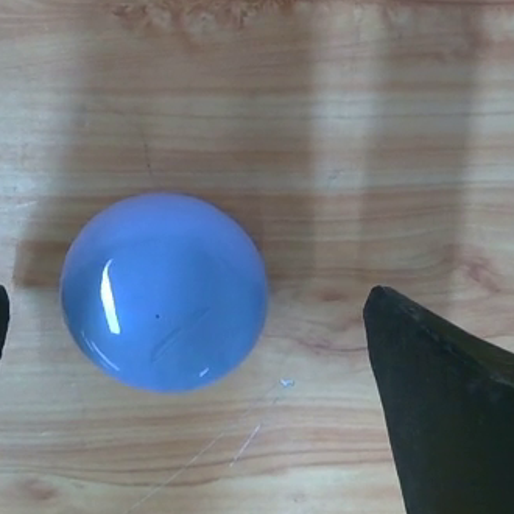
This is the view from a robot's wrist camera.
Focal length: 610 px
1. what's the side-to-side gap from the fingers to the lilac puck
0.004 m to the left, more or less.
